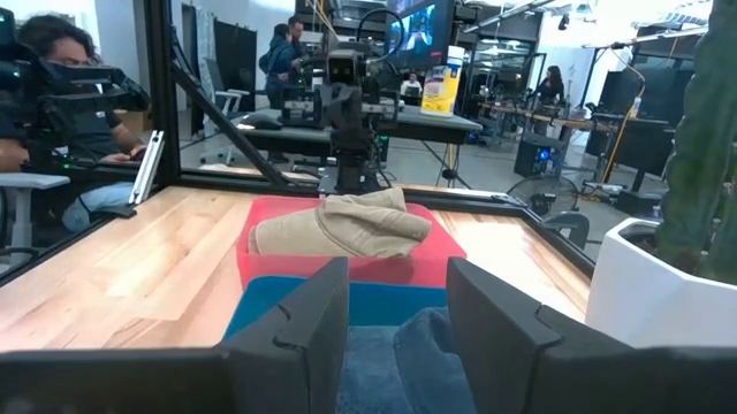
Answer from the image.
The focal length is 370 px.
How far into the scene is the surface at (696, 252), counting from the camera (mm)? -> 314mm
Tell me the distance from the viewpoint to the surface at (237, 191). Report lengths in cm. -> 76.9cm
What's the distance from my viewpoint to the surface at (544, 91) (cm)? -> 422.3cm
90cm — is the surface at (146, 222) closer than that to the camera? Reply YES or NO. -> YES
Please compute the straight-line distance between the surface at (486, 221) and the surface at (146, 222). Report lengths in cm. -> 61.6cm
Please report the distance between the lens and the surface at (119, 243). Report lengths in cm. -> 51.9cm
